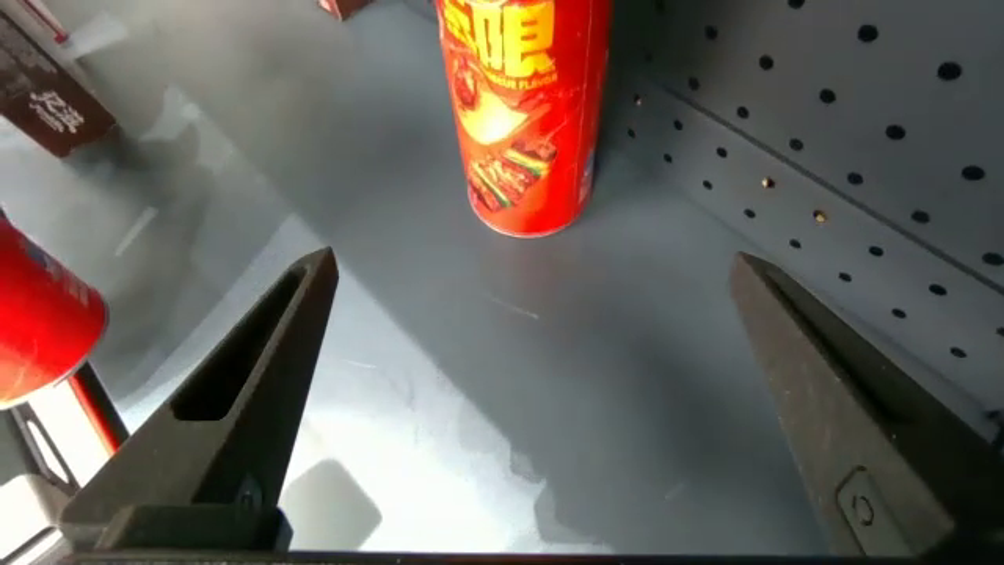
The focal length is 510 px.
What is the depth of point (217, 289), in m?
0.282
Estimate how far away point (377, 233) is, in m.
0.288
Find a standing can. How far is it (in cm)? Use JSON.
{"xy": [526, 109], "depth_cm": 19.0}
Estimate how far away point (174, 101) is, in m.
0.345
